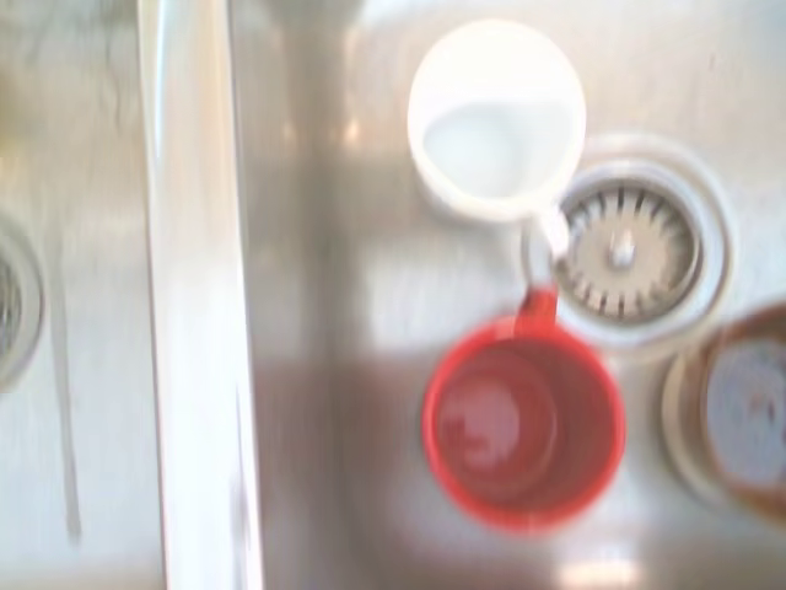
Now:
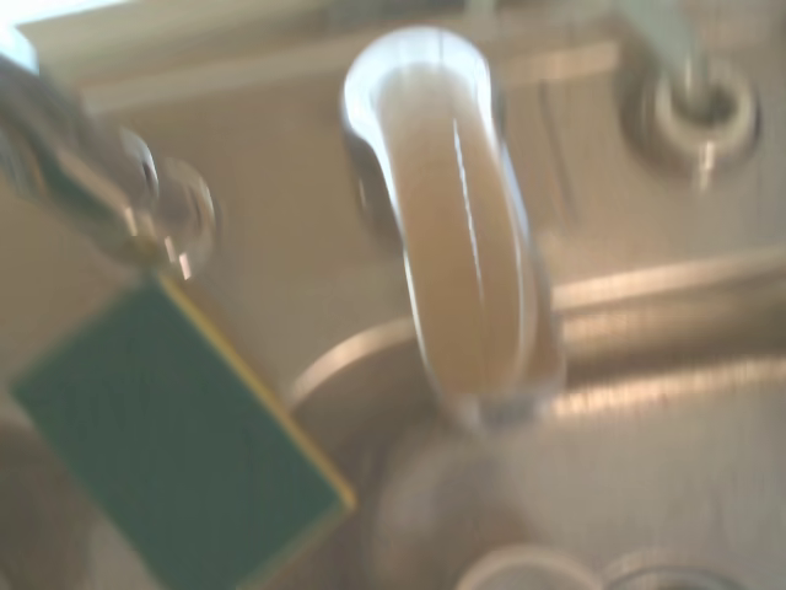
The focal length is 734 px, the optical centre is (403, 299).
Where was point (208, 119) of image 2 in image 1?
out of view
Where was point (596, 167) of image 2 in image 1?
out of view
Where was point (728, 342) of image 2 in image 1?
out of view
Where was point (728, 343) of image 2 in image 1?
out of view
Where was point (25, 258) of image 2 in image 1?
out of view
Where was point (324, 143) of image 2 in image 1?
out of view
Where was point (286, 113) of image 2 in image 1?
out of view
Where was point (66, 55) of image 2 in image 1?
out of view
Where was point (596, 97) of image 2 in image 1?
out of view
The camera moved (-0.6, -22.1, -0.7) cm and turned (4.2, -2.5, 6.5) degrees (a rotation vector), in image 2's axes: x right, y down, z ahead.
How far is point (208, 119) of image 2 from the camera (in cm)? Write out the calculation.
In image 1: out of view, so can't triangulate
Depth by eye: about 30.2 cm
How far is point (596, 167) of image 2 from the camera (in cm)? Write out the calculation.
In image 1: out of view, so can't triangulate
Depth by eye: about 29.1 cm
